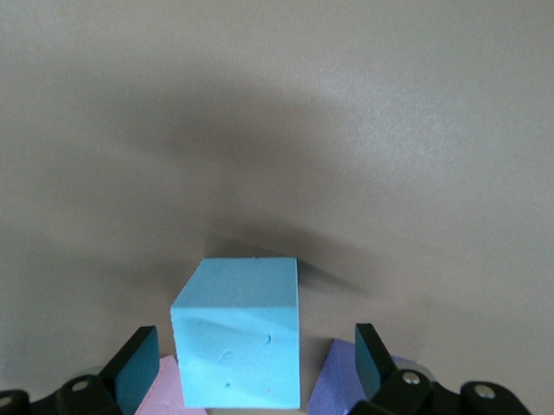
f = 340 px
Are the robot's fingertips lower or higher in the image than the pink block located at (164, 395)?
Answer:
The robot's fingertips are higher in the image.
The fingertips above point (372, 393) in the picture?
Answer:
Yes.
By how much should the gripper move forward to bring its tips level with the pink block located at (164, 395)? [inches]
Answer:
Approximately 1.7 inches.
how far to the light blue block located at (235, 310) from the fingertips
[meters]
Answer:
Roughly 0.016 meters.
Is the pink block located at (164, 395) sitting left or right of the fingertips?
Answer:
Left, I think.
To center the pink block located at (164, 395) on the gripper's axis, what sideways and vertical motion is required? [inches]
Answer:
It's 2.4 inches left and 2.6 inches down in the gripper's frame.
